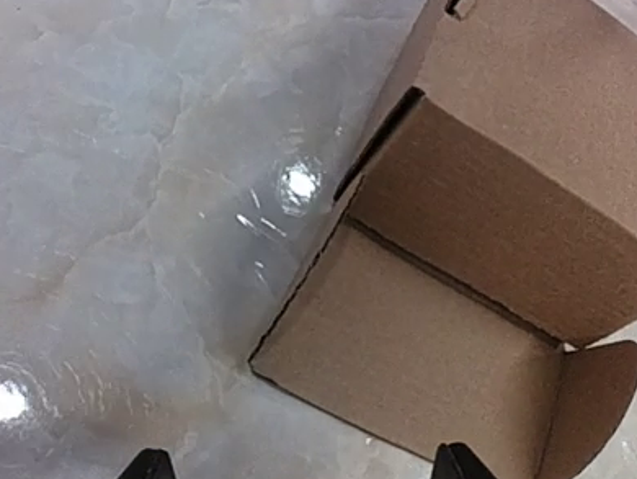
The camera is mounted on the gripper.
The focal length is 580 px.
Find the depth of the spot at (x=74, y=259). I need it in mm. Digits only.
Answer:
163
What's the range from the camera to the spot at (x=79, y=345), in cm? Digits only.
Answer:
15.5
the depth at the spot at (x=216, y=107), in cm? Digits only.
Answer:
19.8
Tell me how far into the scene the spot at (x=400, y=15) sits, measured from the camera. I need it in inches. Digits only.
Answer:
9.6
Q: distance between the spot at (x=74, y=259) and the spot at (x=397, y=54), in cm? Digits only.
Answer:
15.4
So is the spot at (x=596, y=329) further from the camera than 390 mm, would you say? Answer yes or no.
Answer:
no
